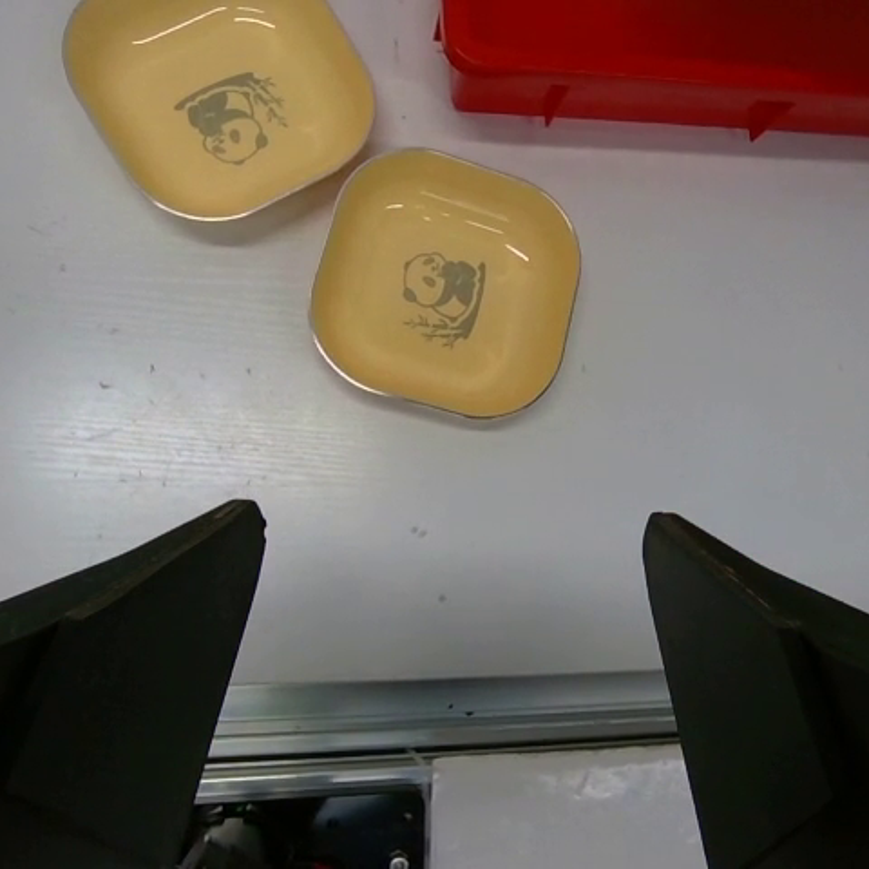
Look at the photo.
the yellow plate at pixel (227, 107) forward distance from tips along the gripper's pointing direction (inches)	12.7
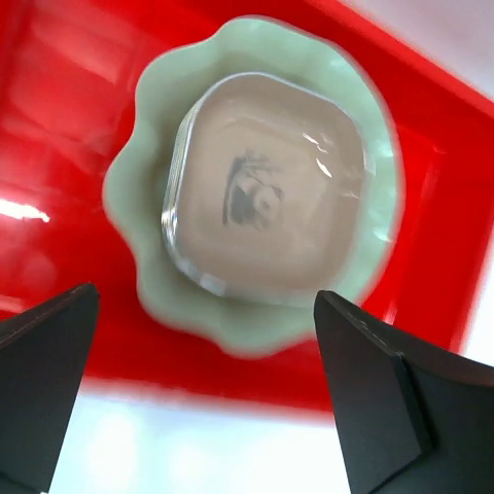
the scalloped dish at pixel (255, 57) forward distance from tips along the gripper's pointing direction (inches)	7.5
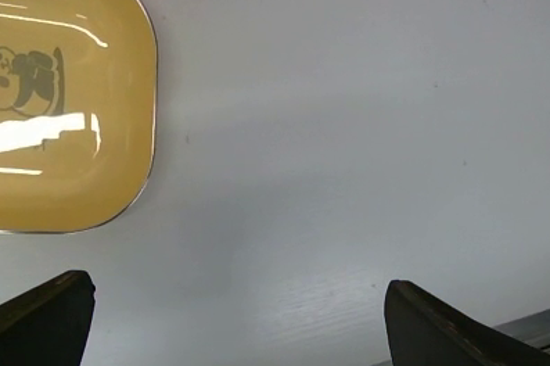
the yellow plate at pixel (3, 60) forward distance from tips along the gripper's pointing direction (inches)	6.8
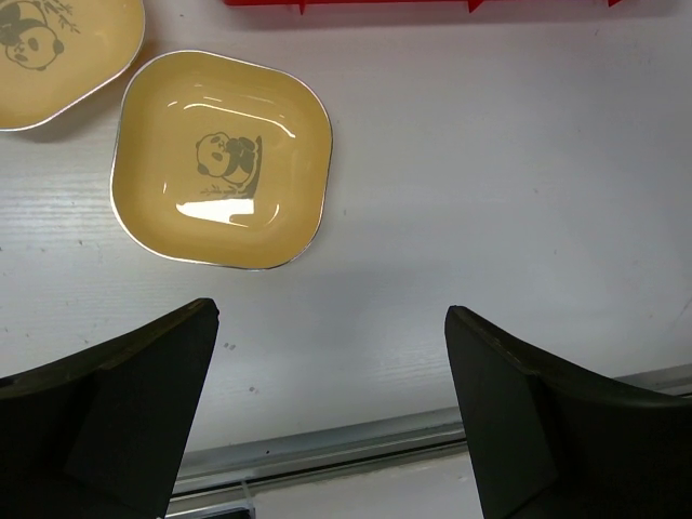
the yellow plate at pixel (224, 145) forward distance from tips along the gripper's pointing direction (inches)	7.5
